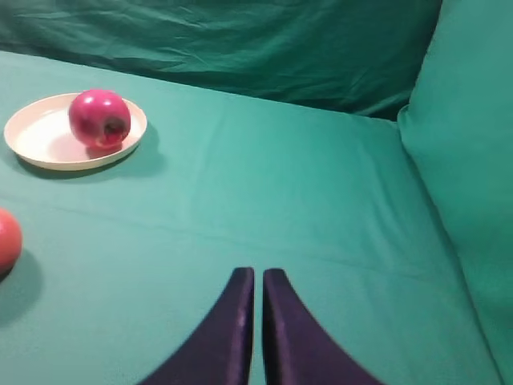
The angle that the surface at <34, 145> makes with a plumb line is 87°.
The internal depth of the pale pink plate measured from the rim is 18 millimetres.
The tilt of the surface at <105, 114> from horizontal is 63°.
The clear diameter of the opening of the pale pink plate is 173 millimetres.
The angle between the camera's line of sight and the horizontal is 41°.
